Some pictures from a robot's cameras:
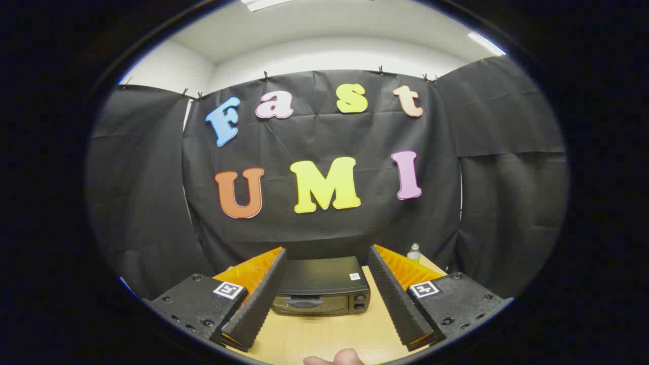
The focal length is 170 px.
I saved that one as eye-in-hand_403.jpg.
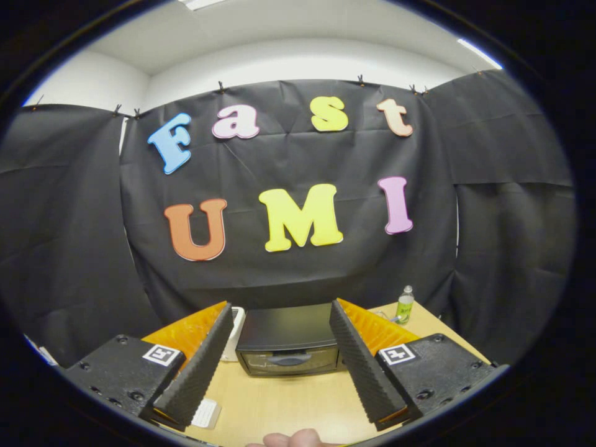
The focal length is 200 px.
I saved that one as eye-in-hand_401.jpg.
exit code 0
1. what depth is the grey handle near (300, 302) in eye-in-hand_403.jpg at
The grey handle near (300, 302) in eye-in-hand_403.jpg sits 0.359 m from the camera.
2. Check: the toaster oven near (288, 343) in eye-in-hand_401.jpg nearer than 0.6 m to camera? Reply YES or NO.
YES
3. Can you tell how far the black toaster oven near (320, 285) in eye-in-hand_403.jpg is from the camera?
The photo places the black toaster oven near (320, 285) in eye-in-hand_403.jpg at a depth of 0.411 m.
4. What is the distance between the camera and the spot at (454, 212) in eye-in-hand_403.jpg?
Relative to the camera, the spot at (454, 212) in eye-in-hand_403.jpg sits at a depth of 0.914 m.
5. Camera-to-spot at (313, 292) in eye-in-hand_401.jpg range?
The camera depth at the spot at (313, 292) in eye-in-hand_401.jpg is 0.871 m.
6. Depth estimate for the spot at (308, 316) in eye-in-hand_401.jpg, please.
The spot at (308, 316) in eye-in-hand_401.jpg sits 0.537 m from the camera.
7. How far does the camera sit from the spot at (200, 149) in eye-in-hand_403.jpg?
The spot at (200, 149) in eye-in-hand_403.jpg is at a depth of 0.808 m.
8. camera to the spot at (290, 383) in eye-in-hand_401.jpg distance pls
Measured from the camera, the spot at (290, 383) in eye-in-hand_401.jpg is 0.415 m away.
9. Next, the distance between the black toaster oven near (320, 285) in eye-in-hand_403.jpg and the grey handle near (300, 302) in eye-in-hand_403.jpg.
Going straight from the black toaster oven near (320, 285) in eye-in-hand_403.jpg to the grey handle near (300, 302) in eye-in-hand_403.jpg covers 0.090 m.
